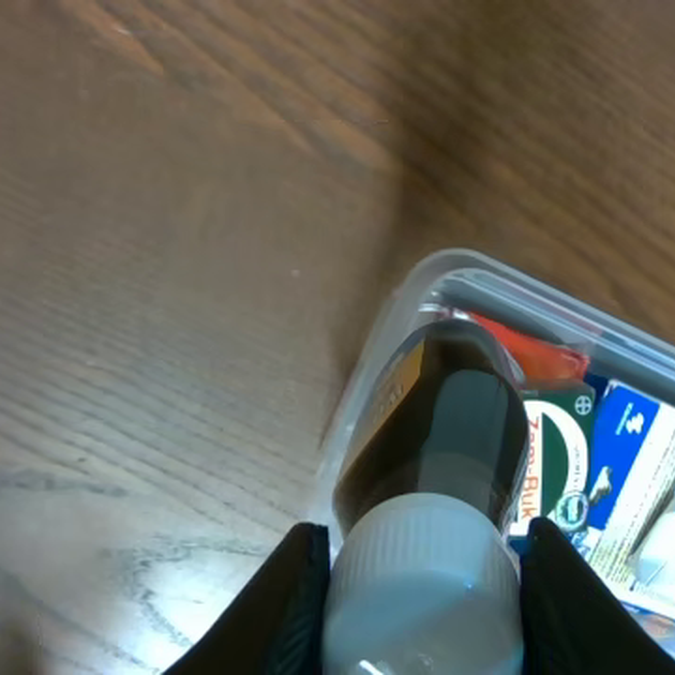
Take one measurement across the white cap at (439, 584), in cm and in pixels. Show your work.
Real size ≈ 2.4 cm
Edges: (330, 584), (518, 584)
Size in pixels = 518 - 330 = 188 px
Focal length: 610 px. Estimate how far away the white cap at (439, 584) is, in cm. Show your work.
Depth = focal length · real size / size in pixels = 610 · 2.4 / 188 = 7.8 cm
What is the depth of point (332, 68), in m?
0.28
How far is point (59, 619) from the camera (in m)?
0.28
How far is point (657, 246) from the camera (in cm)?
32.4
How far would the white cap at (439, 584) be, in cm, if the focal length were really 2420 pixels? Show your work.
Depth = focal length · real size / size in pixels = 2420 · 2.4 / 188 = 30.9 cm
